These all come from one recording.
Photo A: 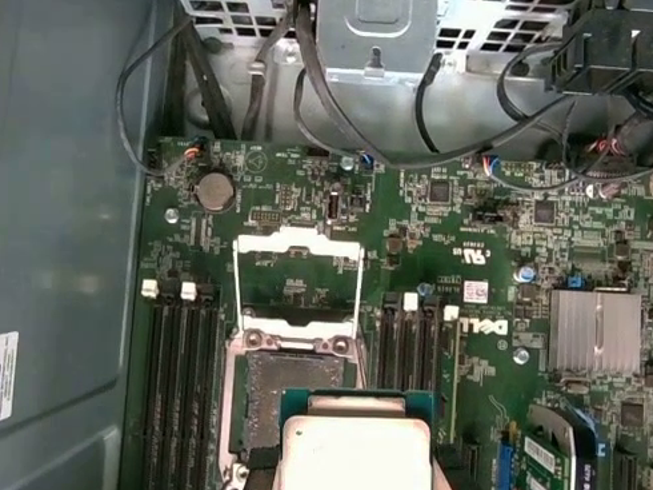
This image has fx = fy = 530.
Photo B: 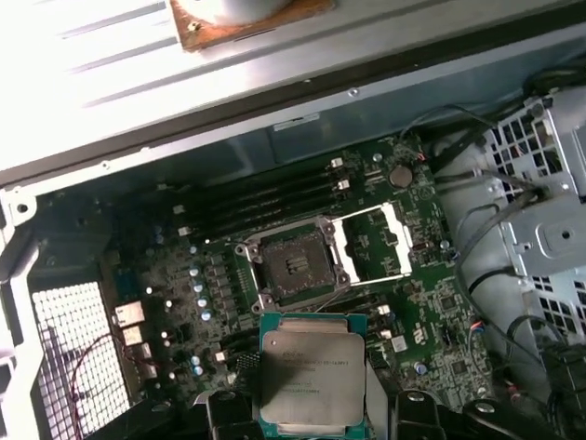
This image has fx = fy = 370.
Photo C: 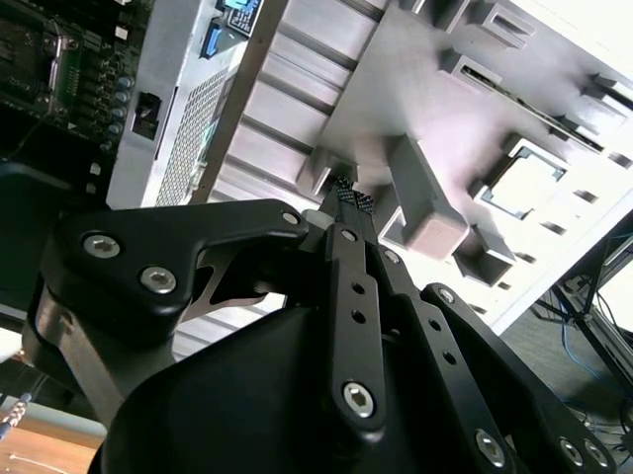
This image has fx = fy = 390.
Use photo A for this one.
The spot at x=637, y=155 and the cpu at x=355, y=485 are 9.8 inches apart.
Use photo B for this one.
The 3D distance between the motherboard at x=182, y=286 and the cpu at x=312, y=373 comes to 8.6 inches.
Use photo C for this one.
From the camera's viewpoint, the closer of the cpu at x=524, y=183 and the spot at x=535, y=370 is the cpu at x=524, y=183.
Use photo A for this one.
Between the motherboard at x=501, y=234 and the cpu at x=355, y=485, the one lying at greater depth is the motherboard.
